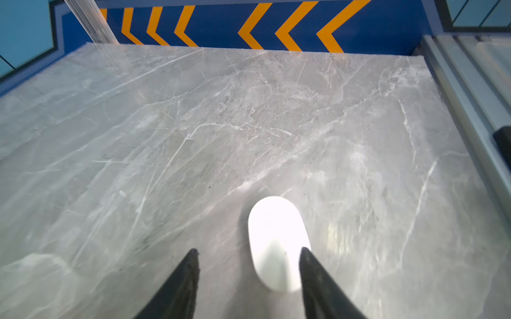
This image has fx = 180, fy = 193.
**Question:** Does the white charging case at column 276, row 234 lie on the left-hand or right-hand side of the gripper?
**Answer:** right

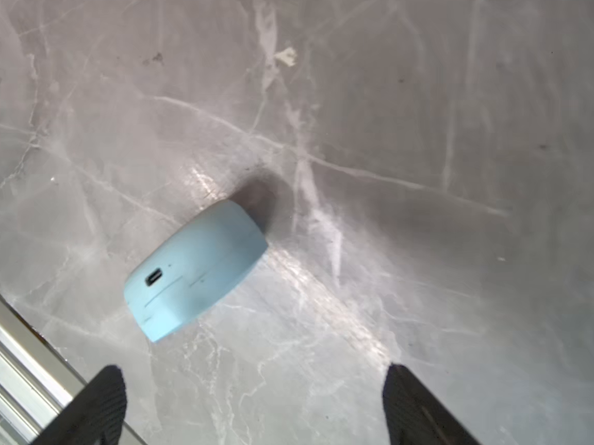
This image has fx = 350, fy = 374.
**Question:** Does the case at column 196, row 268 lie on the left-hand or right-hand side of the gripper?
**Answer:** left

